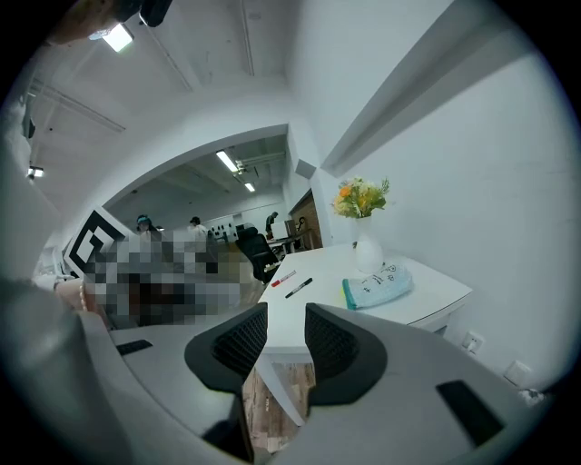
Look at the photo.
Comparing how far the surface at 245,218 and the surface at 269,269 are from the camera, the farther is the surface at 245,218.
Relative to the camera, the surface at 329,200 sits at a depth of 1.34 m.
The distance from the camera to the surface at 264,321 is 0.10 m.
